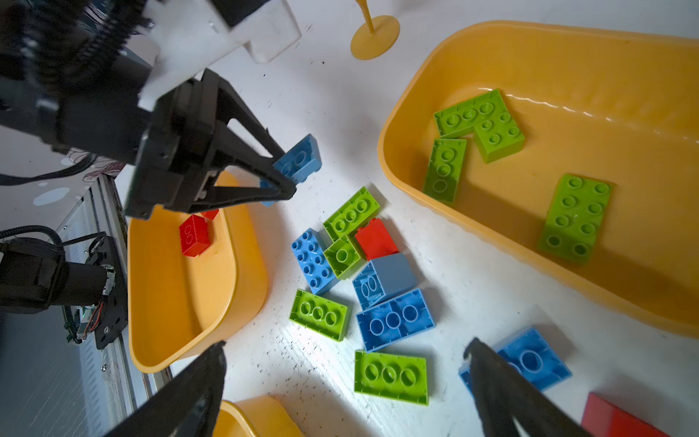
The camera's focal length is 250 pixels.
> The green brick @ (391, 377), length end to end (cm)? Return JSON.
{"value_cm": 6.2}
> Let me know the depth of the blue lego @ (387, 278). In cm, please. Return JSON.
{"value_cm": 21.6}
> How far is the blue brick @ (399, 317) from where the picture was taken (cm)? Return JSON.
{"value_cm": 21.3}
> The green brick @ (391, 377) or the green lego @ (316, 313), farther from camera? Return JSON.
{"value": "green lego"}
